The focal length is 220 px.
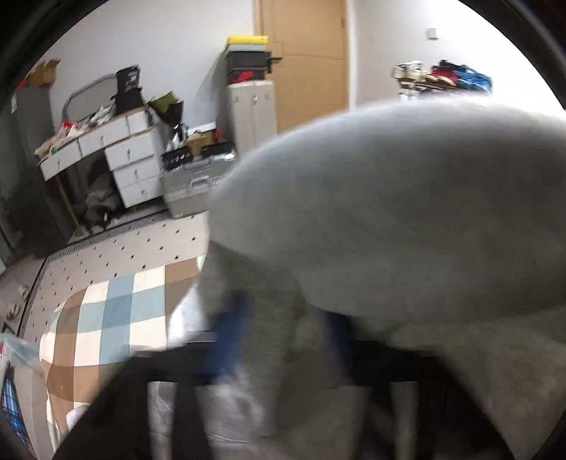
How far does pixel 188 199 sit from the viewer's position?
1.142 m

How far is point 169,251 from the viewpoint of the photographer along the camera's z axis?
959mm

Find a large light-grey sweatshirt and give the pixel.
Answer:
(389, 212)

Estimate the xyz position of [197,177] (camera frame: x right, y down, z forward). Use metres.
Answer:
(-0.470, -0.353, 1.095)

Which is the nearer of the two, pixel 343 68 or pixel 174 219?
pixel 174 219

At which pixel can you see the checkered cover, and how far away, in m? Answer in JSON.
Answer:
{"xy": [117, 318], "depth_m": 0.240}

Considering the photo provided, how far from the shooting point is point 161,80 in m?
1.081

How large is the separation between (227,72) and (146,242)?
1235mm

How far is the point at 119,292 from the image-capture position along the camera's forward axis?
0.278 m

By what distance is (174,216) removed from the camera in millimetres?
1173

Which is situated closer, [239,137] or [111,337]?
[111,337]

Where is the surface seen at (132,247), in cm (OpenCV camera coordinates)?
(-82.6, 2.6, 98.7)

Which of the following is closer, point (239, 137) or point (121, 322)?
point (121, 322)

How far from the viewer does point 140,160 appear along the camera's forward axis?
106.0 cm

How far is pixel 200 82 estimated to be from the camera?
1228mm

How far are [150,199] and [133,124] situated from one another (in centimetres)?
53.8

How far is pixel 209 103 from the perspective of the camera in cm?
135.9

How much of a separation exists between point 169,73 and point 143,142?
636 millimetres

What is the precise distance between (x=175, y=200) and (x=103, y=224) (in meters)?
0.649
